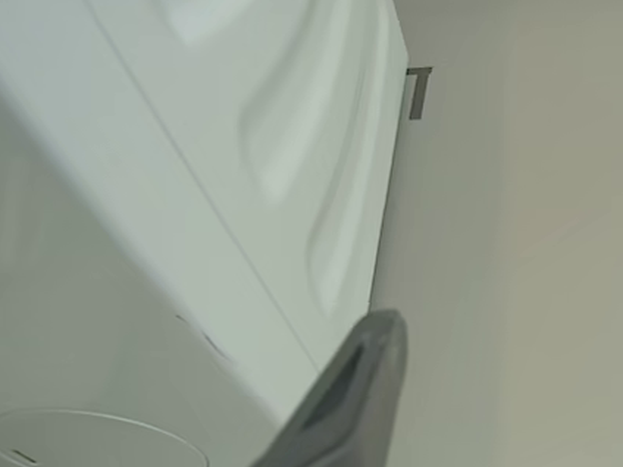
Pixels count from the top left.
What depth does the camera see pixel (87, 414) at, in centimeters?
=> 35.2 centimeters
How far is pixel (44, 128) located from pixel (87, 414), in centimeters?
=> 16.7 centimeters
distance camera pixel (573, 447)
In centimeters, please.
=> 38.1 centimeters
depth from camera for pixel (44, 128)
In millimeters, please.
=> 227 millimeters
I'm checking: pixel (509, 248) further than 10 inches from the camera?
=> yes
